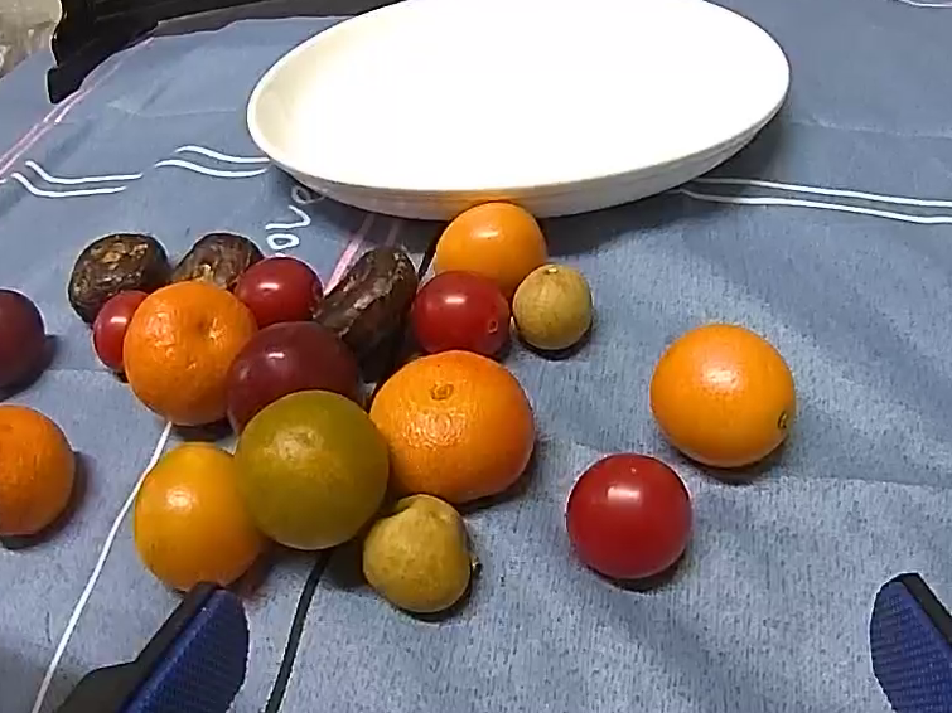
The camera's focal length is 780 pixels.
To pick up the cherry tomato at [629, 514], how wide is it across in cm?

2.9

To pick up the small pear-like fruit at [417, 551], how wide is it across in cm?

2.7

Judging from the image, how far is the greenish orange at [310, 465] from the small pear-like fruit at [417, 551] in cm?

3.2

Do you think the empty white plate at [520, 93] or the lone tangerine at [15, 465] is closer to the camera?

lone tangerine

